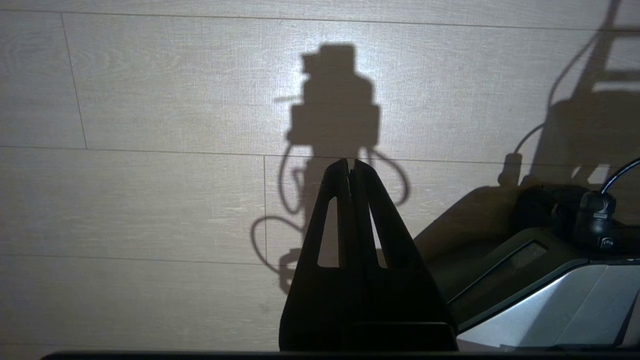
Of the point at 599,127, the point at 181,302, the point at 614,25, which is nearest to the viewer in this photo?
the point at 614,25

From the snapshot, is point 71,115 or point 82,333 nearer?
point 71,115

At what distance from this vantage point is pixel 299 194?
0.53 meters

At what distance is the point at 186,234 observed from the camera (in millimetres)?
558

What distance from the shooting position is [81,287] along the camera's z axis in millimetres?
599

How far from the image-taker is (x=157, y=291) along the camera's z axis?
1.952 feet

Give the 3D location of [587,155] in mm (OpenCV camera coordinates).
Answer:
(416, -43, 508)

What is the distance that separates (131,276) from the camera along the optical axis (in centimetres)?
58.7

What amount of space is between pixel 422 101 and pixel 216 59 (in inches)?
12.19

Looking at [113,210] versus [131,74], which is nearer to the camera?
[131,74]

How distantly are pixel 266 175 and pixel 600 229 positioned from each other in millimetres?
420

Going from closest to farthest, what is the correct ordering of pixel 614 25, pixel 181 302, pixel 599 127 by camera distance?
1. pixel 614 25
2. pixel 599 127
3. pixel 181 302

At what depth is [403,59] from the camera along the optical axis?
0.47 metres

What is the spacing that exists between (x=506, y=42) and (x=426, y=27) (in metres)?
0.12

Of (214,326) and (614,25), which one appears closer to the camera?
(614,25)

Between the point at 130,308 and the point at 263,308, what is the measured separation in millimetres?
253

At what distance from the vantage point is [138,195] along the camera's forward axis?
54.0 centimetres

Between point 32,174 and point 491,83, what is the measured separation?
0.74 m

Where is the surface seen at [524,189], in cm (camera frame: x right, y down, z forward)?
(32.7, 1.0, 52.6)

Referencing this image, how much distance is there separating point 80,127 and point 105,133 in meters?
0.04

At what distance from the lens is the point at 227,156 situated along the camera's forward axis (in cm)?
51.7

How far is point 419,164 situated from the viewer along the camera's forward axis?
51.6 cm

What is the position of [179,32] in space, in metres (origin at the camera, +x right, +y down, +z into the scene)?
(-0.203, -0.215, 0.464)
